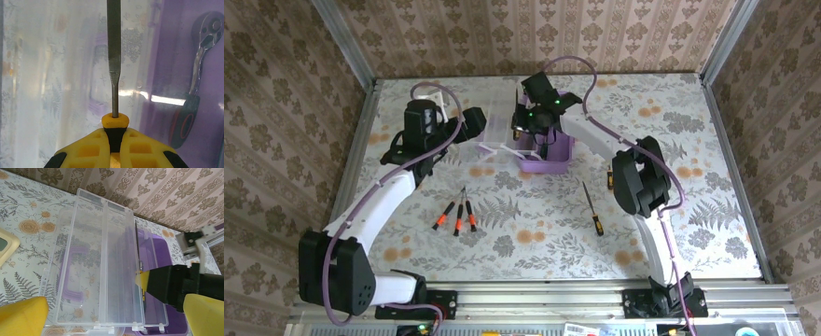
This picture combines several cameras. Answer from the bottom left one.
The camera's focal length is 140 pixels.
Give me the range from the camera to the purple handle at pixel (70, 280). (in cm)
approximately 30.0 cm
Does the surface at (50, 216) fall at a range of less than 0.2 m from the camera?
no
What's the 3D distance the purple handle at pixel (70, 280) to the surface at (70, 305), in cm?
approximately 5.3 cm
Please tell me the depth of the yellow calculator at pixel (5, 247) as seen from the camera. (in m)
approximately 0.248 m
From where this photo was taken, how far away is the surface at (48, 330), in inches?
approximately 9.5 in
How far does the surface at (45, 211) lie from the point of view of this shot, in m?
approximately 0.350 m
